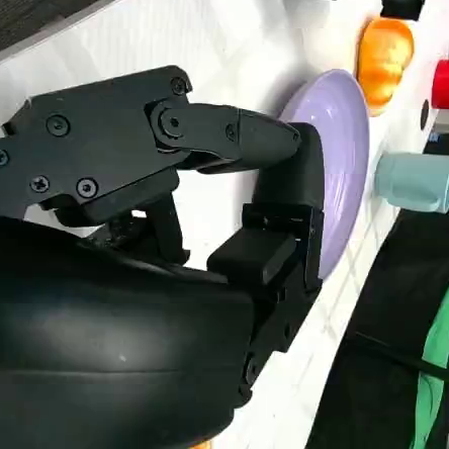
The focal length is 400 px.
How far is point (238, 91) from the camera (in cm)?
26.0
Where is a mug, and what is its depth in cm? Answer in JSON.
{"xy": [416, 182], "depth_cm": 52.2}
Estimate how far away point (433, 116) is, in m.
0.819
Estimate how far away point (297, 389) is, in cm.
46.1
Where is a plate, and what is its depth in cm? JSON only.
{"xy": [339, 165], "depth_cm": 41.1}
